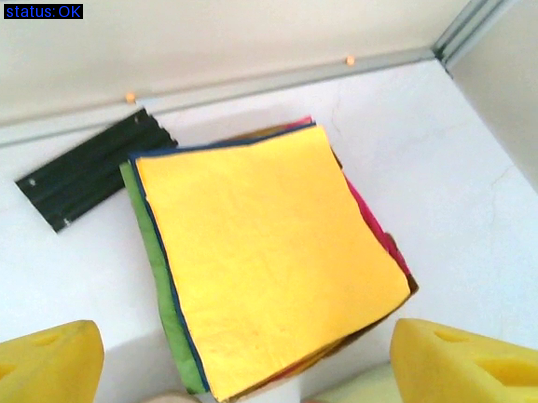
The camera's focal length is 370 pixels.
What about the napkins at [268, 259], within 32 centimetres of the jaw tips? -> yes
